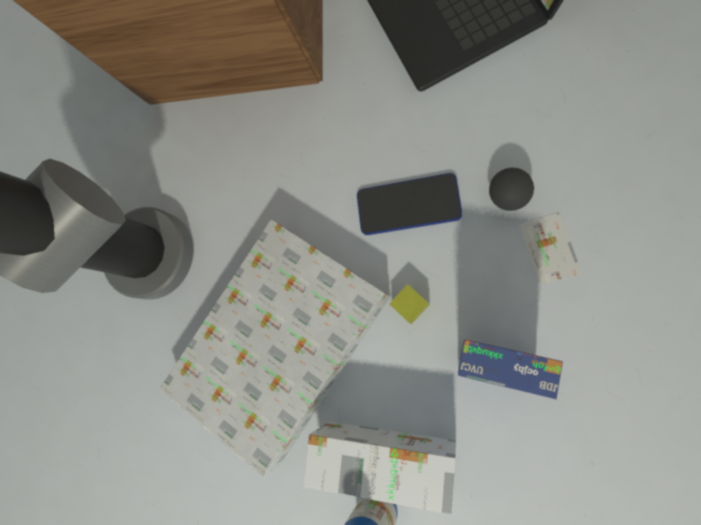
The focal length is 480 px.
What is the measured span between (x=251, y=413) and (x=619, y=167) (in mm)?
580

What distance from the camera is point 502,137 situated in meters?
0.677

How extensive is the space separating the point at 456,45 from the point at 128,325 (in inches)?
25.76

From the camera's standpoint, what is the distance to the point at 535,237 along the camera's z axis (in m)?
0.645

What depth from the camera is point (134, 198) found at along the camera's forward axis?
79.4 centimetres

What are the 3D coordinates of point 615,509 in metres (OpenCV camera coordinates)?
(0.315, 0.295, 0.576)

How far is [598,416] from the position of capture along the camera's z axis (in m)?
0.596

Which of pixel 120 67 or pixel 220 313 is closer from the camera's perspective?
pixel 220 313

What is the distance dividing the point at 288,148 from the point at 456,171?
10.17 inches

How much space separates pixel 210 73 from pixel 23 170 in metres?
0.409

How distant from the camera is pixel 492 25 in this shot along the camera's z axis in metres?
0.693

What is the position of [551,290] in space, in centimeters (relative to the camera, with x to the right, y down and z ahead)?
(26.2, 3.6, 63.1)

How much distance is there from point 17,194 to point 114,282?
272 mm

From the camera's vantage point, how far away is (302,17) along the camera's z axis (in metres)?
0.662

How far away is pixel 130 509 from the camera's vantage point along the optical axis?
0.709 meters

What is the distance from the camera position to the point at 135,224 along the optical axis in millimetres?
679

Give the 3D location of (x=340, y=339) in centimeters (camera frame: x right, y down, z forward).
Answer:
(-1.3, 9.8, 62.0)

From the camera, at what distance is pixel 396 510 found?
621 mm

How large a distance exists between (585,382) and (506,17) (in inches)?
20.23

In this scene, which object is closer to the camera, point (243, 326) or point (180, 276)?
point (243, 326)

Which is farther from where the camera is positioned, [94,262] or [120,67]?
[120,67]
